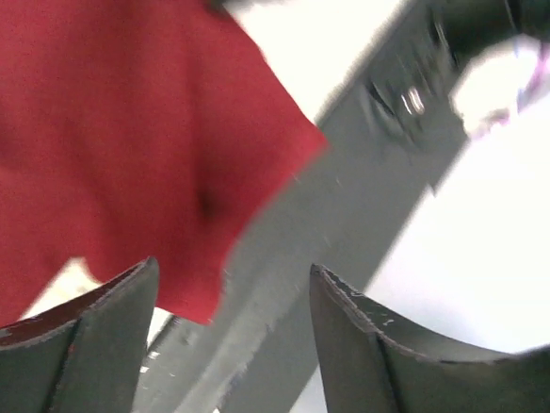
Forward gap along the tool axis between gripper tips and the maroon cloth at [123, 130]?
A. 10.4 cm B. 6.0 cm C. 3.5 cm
A
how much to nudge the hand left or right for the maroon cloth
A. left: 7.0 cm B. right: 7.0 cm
A
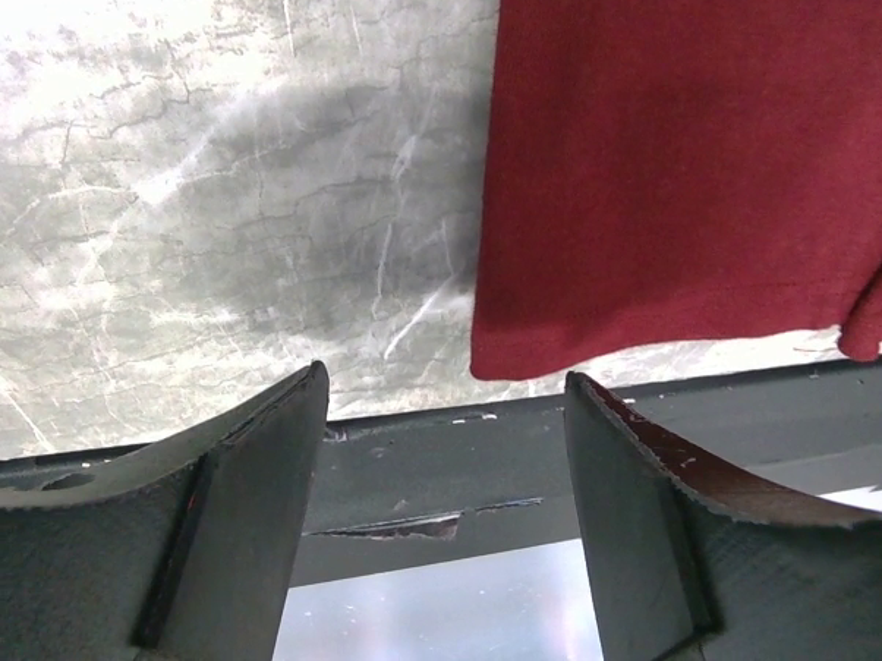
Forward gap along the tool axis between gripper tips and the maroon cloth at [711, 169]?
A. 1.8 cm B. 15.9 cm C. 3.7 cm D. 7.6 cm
C
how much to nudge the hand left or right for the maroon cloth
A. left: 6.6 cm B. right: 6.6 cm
B
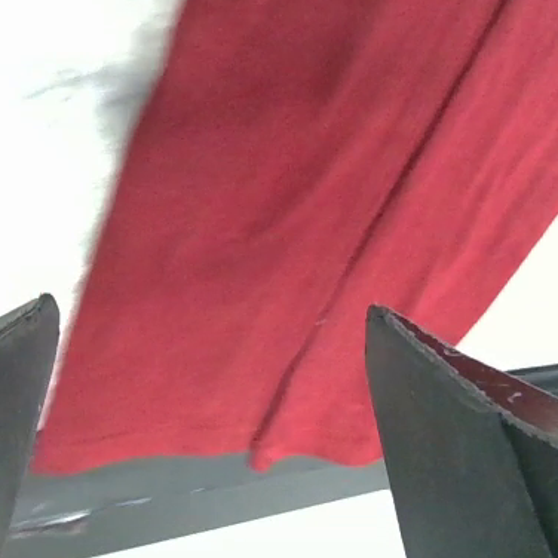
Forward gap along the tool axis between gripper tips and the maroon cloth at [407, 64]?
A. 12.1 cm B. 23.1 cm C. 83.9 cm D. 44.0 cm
A
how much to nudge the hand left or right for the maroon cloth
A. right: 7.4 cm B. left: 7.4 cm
A
